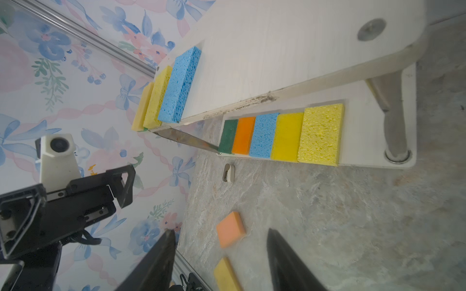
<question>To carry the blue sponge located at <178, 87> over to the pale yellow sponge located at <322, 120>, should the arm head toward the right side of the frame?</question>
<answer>yes</answer>
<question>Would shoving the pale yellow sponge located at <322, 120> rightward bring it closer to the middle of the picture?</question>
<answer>no</answer>
